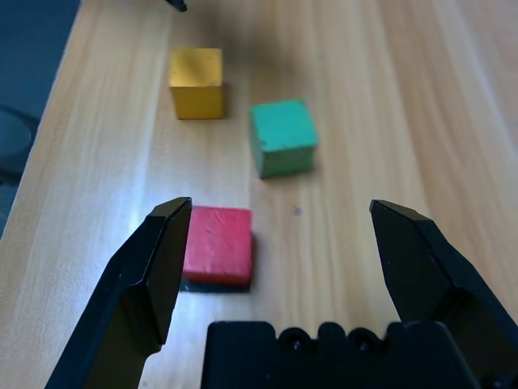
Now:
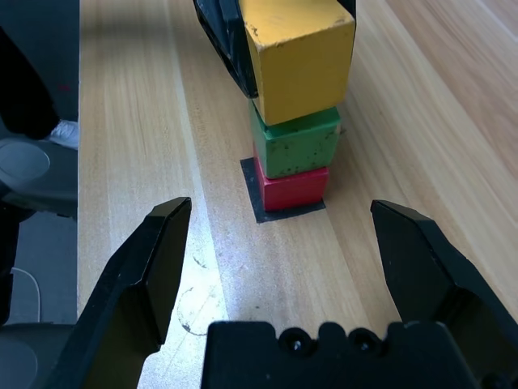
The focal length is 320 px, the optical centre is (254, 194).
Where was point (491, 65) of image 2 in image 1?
[477, 176]
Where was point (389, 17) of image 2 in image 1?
[394, 90]
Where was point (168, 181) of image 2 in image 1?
[107, 217]
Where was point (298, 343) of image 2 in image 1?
on the gripper
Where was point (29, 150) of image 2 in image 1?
[11, 121]
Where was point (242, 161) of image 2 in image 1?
hidden
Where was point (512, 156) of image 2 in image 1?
hidden
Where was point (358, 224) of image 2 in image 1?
[279, 317]
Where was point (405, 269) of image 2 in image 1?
on the gripper
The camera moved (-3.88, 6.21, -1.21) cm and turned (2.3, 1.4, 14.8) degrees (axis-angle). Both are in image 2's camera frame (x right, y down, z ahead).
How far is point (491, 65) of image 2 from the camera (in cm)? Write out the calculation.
Match in image 1: (477, 176)
Lens distortion: small
With the camera's turn undone = (477, 176) rotated by (-2.3, -1.4, -14.8) degrees = (455, 135)
Shift in y = 135 - 65 = 70 px
Pixels from centre = 135 - 194 = -59 px
Depth = (focal length * move down - pixels from centre * move ahead) / shift = (320 * 6.21 - (-59) * (-1.21)) / 70 = (1987.2 - 71.39) / 70 = 1915.81 / 70 = 27.4 cm
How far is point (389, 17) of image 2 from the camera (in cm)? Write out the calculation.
Match in image 1: (394, 90)
Lens distortion: small
With the camera's turn undone = (394, 90) rotated by (-2.3, -1.4, -14.8) degrees = (354, 74)
Shift in y = 74 - 17 = 57 px
Pixels from centre = 74 - 194 = -120 px
Depth = (focal length * move down - pixels from centre * move ahead) / shift = (320 * 6.21 - (-120) * (-1.21)) / 57 = (1987.2 - 145.2) / 57 = 1842 / 57 = 32.3 cm
